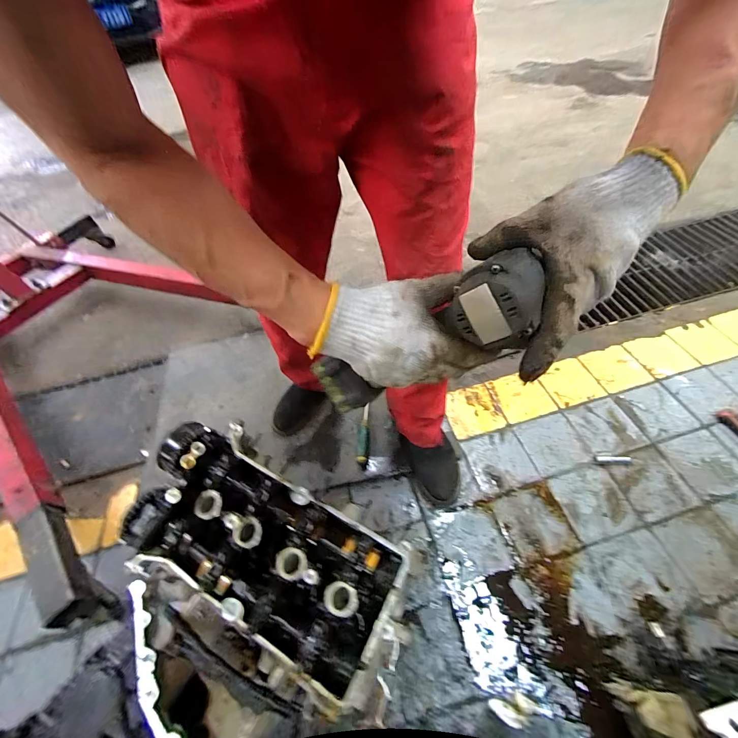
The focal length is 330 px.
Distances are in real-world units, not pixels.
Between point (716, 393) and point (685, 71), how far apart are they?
99.2 centimetres

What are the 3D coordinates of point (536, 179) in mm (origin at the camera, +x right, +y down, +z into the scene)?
(953, -1075, 1881)

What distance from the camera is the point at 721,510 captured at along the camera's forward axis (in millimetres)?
760

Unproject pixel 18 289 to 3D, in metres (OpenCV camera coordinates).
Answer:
(-1.299, -0.295, 1.228)

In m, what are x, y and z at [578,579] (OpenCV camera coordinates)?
(0.434, 0.436, 0.686)

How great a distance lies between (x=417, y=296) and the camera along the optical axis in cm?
29.9

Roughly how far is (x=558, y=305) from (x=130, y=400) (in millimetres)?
1245

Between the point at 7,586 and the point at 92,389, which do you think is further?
the point at 92,389

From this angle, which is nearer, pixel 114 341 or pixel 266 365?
pixel 266 365

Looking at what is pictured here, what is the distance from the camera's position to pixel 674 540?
0.720 meters

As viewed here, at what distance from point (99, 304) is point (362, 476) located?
1.357m

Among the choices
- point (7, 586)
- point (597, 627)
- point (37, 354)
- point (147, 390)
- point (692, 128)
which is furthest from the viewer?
point (37, 354)

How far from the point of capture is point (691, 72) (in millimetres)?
244

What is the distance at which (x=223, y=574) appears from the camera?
409 millimetres

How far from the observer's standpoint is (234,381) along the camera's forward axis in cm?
107.8

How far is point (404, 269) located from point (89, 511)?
0.986 meters

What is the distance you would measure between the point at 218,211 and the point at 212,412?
845mm

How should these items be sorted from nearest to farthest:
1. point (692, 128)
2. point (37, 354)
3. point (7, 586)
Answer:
point (692, 128) → point (7, 586) → point (37, 354)

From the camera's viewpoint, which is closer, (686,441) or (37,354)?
(686,441)

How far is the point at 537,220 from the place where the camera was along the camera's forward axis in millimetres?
271

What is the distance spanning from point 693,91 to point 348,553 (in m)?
0.530

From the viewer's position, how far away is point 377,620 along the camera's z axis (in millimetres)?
386

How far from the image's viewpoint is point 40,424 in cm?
104.1
